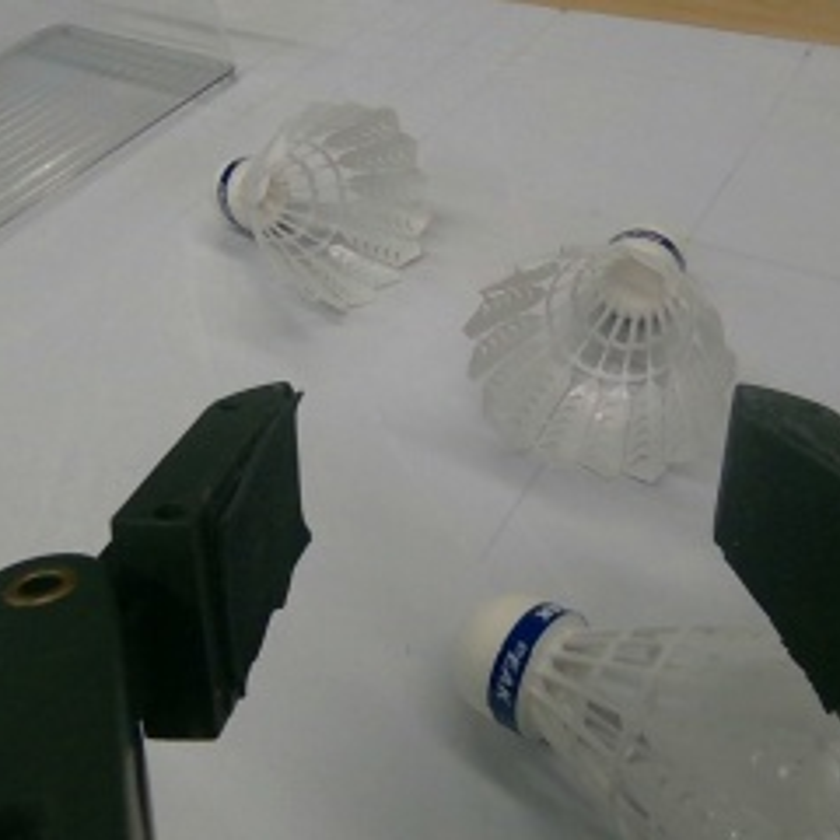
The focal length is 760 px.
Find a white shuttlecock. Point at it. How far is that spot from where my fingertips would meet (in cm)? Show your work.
Where the fingertips would meet: pixel (510, 464), depth ≈ 11.2 cm
White shuttlecock: pixel (323, 197), depth ≈ 26.9 cm
Forward = object depth - fingertip depth = 26.9 - 11.2 = 15.7 cm
Right of the fingertips ≈ -5.4 cm
Down from the fingertips ≈ -8.5 cm
Distance = √(forward² + right² + down²) = √(15.7² + (-5.4)² + (-8.5)²) = 18.7 cm
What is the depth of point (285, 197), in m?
0.265
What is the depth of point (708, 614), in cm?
17.0
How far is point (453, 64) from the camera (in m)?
0.354
